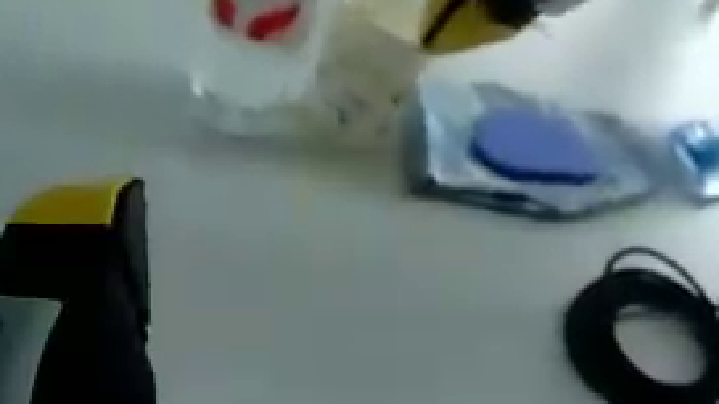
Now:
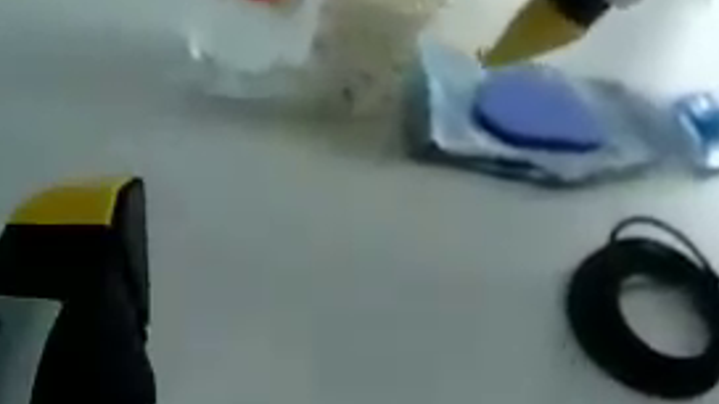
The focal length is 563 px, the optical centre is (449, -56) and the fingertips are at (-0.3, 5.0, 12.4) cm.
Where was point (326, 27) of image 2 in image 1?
[326, 67]
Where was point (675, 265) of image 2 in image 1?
[671, 294]
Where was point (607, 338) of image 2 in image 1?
[604, 367]
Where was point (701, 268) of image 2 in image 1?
[697, 296]
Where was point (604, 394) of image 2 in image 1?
out of view
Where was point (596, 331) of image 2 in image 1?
[592, 359]
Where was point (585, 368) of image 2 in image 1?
[582, 394]
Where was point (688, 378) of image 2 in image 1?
out of view
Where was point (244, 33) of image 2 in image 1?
[246, 71]
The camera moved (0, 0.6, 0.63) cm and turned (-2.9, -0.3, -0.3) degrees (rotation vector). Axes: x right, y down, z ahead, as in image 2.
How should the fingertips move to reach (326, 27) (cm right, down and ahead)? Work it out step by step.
Same point in image 1: (326, 67)
Lens distortion: small
With the camera's turn undone = (326, 67) rotated by (2.9, 0.3, 0.3) degrees = (330, 37)
Parallax in y = 37 - 27 = 10 px
Pixels from centre = 37 - (-56) = 93 px
Depth = (focal length · move down - pixels from centre · move ahead) / parallax = (563 · 0.6 - 93 · 0.63) / 10 = (337.8 - 58.59) / 10 = 279.21 / 10 = 27.9 cm
Right of the camera ≈ -6.3 cm
Down from the camera ≈ 4.3 cm
Offset = (right, down, depth) - fingertips = (-6.3, 4.3, 27.9) - (-0.3, 5.0, 12.4) = (-6.0, -0.7, 15.5) cm
Between the fingers? no
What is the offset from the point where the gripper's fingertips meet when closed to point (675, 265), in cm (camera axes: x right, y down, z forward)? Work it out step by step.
Same point in image 1: (671, 294)
Lens distortion: too large to triangulate
Depth by eye ≈ 26.8 cm
Right of the camera ≈ 13.1 cm
Down from the camera ≈ 18.6 cm
Offset = (right, down, depth) - fingertips = (13.1, 18.6, 26.8) - (-0.3, 5.0, 12.4) = (13.4, 13.6, 14.4) cm
Between the fingers? no
